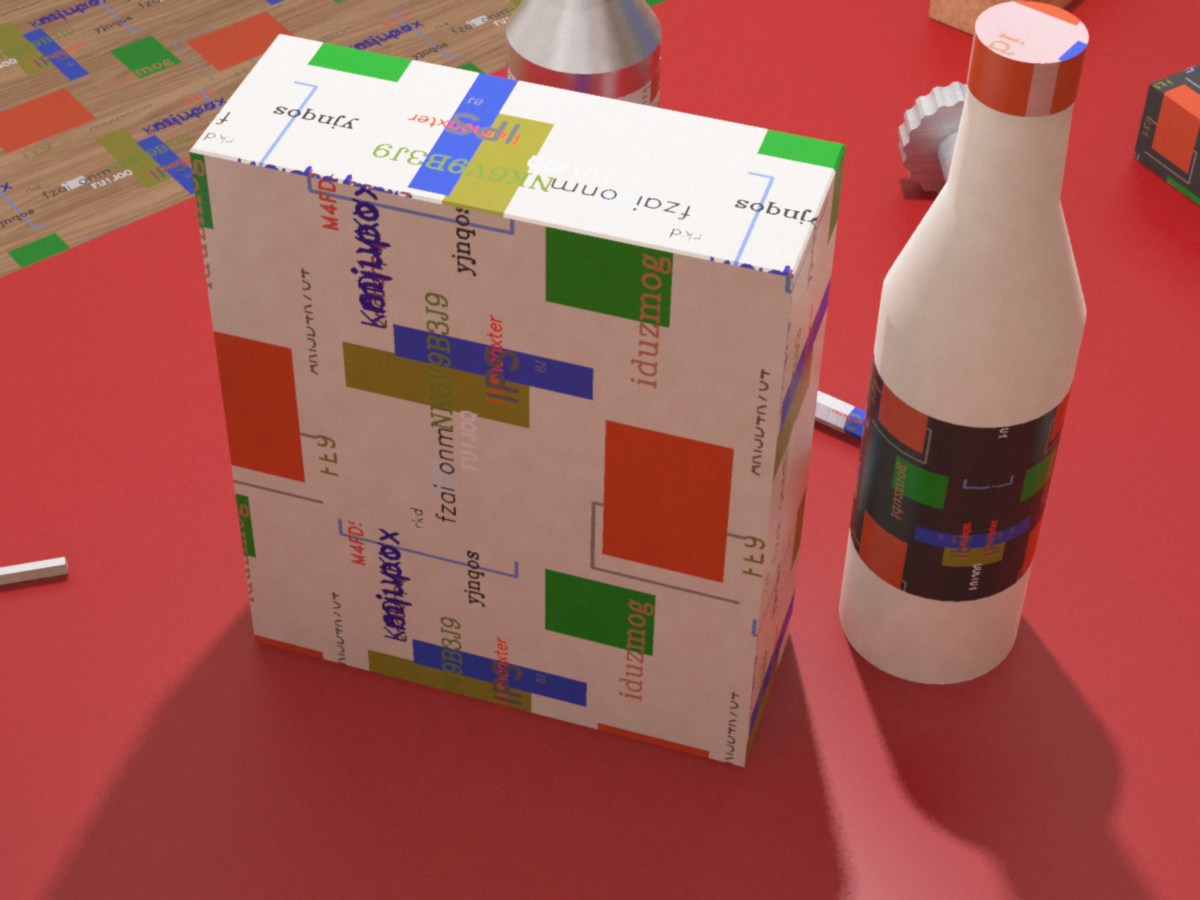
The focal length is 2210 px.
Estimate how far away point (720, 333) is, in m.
0.581
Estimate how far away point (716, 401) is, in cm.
59.8
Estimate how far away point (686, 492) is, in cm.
62.5
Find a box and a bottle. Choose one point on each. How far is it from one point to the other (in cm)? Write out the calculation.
Box: pixel (518, 384), depth ≈ 61.7 cm
Bottle: pixel (972, 371), depth ≈ 63.2 cm
Gap in the image plane ≈ 12.9 cm
Depth gap = 63.2 − 61.7 = 1.5 cm
Total distance = √(gap in the image plane² + depth gap²) = √(12.9² + 1.5²) = 13.0 cm
